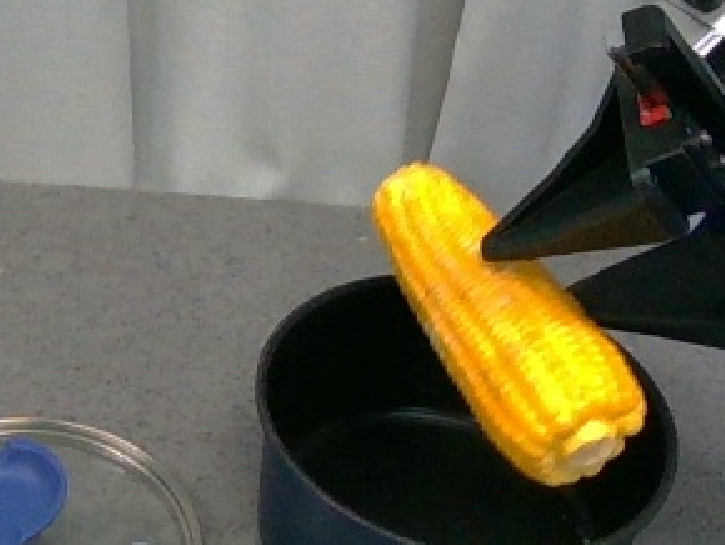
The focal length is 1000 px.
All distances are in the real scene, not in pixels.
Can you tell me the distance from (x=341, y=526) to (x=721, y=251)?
0.159m

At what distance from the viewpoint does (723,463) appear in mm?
537

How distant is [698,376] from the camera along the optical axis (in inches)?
23.55

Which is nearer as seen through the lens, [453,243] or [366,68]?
[453,243]

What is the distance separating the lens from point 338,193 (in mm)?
704

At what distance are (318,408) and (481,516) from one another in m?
0.091

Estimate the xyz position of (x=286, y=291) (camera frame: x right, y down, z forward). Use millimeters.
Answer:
(-48, 11, 614)

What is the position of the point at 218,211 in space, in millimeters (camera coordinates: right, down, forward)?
(-100, -42, 684)

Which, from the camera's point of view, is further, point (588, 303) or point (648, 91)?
point (588, 303)

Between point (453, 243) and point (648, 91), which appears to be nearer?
point (648, 91)

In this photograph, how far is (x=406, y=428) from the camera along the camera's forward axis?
20.17 inches

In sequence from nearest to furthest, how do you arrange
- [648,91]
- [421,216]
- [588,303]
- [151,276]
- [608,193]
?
[648,91] < [608,193] < [588,303] < [421,216] < [151,276]

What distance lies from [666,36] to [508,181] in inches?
16.87

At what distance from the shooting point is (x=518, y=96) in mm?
659

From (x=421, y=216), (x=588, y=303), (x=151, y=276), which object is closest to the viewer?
(x=588, y=303)

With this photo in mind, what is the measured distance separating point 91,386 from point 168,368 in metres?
0.044

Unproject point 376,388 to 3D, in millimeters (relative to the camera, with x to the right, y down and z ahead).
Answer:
(6, 58, 504)

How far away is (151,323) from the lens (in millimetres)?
571

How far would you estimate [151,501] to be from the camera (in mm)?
454

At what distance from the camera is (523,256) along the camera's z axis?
0.335 metres

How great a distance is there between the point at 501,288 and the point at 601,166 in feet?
0.172

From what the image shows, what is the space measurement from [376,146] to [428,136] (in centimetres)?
3.6

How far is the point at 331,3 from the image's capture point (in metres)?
0.619
